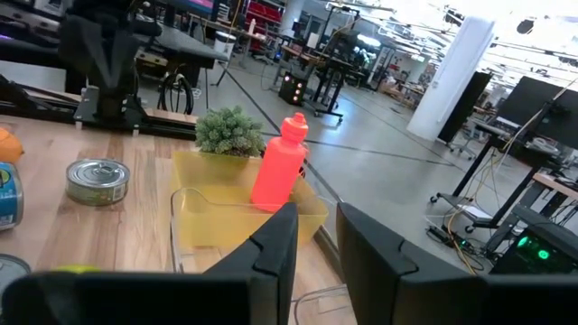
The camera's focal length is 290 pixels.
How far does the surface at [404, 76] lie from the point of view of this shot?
The camera is 619.1 centimetres from the surface at [404, 76].
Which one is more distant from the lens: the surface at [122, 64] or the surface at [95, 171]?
Farther: the surface at [95, 171]
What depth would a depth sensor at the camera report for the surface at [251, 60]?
Looks like 614.1 centimetres.
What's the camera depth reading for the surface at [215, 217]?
Somewhere near 41.8 centimetres.
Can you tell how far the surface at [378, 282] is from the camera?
It's 6.8 centimetres away.
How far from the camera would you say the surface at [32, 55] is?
I'd estimate 76.9 centimetres.
